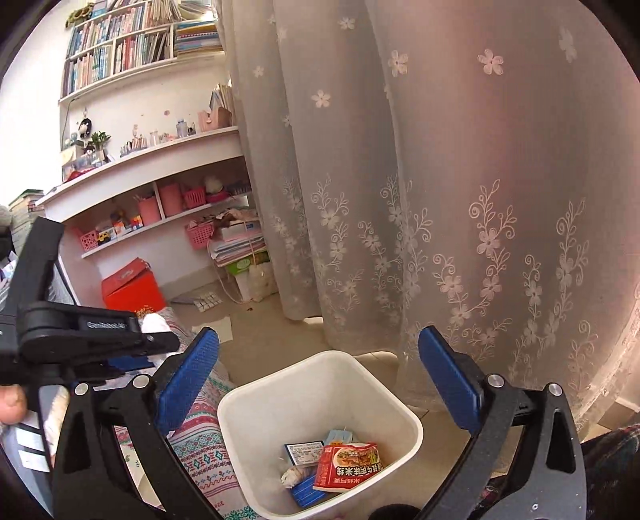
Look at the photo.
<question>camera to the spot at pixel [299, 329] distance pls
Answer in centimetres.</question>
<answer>I'd say 84.9 centimeters.</answer>
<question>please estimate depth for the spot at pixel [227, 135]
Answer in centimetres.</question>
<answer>Estimated at 80.2 centimeters.</answer>
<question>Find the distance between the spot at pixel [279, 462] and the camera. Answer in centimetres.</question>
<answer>Close to 37.8 centimeters.</answer>
